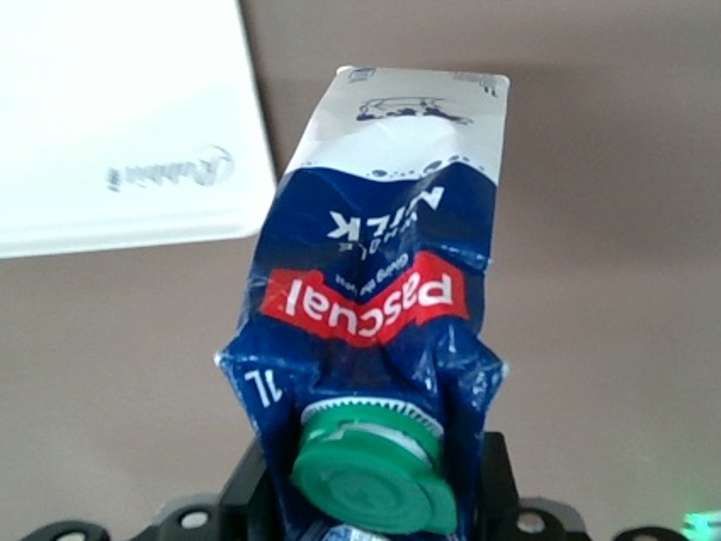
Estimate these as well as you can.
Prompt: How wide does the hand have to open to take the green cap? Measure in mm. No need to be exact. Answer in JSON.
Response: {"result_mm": 31}

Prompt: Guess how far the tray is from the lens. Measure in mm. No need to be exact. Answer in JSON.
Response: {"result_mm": 406}

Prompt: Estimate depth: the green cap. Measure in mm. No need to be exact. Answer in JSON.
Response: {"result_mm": 132}

